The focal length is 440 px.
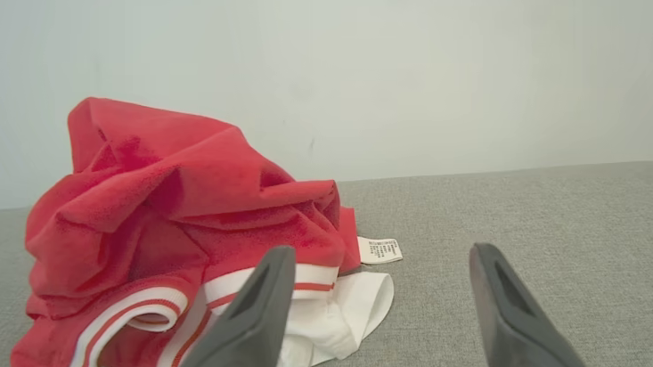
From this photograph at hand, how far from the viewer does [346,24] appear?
583 millimetres

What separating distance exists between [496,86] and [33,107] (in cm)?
65.3

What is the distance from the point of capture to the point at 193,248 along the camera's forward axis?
22.6 centimetres

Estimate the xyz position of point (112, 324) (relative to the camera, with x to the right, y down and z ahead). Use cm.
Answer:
(-9.7, 6.5, 20.8)

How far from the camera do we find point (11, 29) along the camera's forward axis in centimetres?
66.8

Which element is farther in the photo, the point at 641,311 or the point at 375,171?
the point at 375,171

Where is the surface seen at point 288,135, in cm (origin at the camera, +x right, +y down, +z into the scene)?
(-5.1, -6.6, 64.6)

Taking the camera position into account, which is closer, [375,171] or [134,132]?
[134,132]

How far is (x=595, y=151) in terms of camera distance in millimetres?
568

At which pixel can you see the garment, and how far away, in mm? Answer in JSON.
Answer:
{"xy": [166, 231], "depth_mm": 222}

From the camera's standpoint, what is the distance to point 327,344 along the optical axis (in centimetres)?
22.4

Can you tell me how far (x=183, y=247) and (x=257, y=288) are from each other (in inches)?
5.56

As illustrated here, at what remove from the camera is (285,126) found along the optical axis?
0.64 m

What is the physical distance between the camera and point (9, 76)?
0.69 meters

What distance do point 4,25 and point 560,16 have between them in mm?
726

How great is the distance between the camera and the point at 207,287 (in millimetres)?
227

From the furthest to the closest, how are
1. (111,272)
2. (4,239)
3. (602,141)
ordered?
(602,141), (4,239), (111,272)

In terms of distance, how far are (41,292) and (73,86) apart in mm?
550
